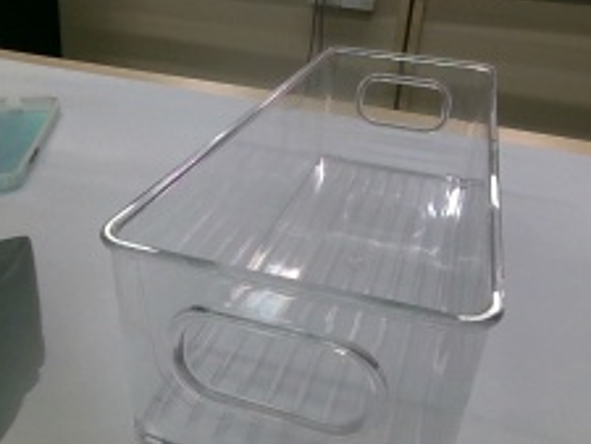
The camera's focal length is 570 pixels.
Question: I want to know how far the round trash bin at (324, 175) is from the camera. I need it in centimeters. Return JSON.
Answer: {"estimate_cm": null}

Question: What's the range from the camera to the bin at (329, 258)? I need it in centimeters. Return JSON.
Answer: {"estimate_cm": 27.6}

